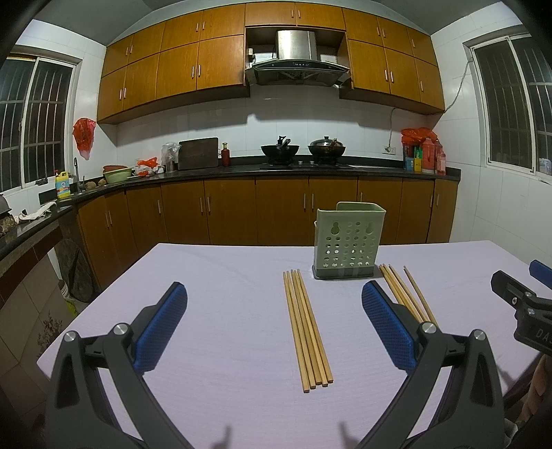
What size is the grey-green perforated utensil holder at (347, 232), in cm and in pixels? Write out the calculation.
Real size ≈ 16.0 cm
Opposite edges: (347, 278), (351, 202)
Apparent size = sqrt((351 - 347)^2 + (278 - 202)^2) = 76 px
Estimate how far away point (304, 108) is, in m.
1.853
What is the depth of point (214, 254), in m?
0.533
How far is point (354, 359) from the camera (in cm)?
22.6
